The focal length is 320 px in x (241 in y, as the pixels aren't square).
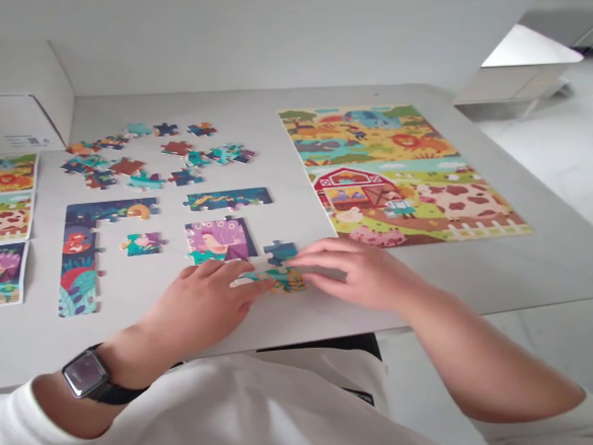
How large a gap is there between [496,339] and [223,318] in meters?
0.27

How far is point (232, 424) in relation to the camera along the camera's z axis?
0.28 meters

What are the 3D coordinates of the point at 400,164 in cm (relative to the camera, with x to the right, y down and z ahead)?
(18.4, -13.7, 65.2)

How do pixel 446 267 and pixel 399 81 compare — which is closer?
pixel 446 267

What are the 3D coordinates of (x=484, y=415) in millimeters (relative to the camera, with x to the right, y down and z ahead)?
(188, 261, 338)

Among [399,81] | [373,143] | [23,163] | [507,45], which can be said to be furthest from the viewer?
[507,45]

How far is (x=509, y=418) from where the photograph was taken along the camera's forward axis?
1.084 feet

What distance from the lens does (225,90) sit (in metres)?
0.76

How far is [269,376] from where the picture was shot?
15.07 inches

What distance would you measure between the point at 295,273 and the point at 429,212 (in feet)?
0.91

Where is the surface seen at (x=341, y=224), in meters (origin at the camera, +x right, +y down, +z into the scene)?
(0.066, 0.008, 0.516)

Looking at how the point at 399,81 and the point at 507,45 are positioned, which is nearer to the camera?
the point at 399,81

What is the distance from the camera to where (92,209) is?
445 mm

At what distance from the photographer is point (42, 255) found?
0.38m

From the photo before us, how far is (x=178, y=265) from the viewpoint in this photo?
1.345 ft

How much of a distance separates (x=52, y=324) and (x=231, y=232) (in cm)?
27.6

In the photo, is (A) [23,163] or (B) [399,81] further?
(B) [399,81]

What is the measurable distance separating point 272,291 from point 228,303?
111 mm

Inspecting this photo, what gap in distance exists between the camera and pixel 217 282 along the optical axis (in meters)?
0.32

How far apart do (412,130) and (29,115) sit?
711mm

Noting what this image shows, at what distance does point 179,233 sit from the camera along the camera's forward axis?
1.459 feet

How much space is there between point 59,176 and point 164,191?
0.18 meters

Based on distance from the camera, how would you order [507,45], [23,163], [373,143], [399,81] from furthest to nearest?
[507,45] > [399,81] > [373,143] > [23,163]
